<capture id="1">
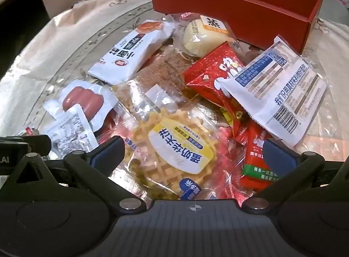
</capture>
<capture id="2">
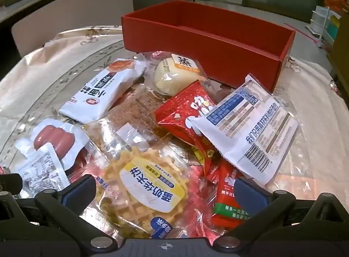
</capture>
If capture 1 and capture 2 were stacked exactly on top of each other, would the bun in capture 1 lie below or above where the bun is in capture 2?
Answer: Above.
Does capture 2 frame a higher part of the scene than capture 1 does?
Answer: Yes.
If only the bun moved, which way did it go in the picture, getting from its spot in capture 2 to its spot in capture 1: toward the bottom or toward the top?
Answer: Toward the top.
